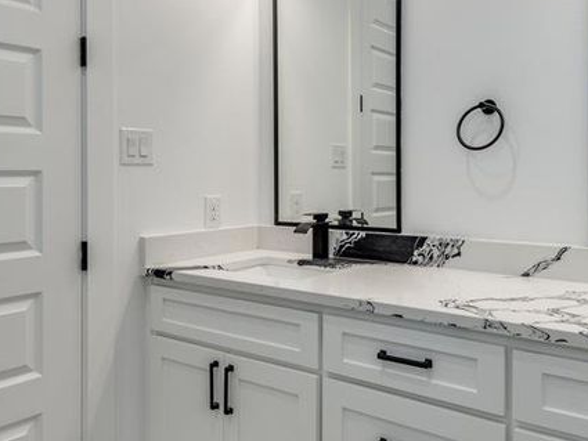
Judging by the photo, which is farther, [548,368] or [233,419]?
[233,419]

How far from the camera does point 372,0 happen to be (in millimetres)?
2081

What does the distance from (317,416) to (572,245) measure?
892mm

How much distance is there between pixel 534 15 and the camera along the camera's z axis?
1.69 meters

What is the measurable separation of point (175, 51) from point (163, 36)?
0.21 ft

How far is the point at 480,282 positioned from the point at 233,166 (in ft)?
3.72

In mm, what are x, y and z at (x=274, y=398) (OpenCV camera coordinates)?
(-44, 503, 1700)

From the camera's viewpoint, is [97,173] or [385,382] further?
[97,173]

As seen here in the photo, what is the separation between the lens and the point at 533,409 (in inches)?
47.3

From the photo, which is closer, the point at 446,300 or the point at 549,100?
the point at 446,300

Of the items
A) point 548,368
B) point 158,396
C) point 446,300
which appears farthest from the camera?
point 158,396

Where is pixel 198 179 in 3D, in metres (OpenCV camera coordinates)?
(-0.35, -0.16, 2.24)

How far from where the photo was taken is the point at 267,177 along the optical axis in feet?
8.04

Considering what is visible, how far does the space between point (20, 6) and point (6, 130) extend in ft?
1.19

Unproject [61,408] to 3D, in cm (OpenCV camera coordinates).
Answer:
(-69, 57, 191)

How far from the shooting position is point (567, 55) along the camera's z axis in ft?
5.35

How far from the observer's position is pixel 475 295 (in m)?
1.48

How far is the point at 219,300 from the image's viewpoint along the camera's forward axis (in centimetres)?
184

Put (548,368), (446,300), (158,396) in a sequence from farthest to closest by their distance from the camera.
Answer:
(158,396), (446,300), (548,368)

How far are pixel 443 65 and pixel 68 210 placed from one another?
4.25 feet

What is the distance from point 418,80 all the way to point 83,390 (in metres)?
1.50

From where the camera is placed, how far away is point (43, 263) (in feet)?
6.01

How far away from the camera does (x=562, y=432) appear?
1164 mm
